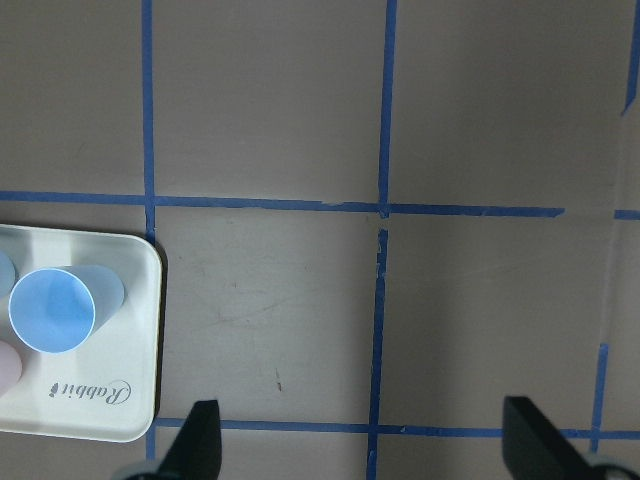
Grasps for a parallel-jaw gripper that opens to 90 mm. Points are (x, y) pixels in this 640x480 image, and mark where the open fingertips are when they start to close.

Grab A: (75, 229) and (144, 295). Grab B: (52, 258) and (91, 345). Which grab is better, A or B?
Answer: B

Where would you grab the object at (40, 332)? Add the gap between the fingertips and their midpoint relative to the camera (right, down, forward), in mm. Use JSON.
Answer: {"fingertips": [[47, 259], [92, 346]], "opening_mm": 90, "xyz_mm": [-235, 57, 430]}

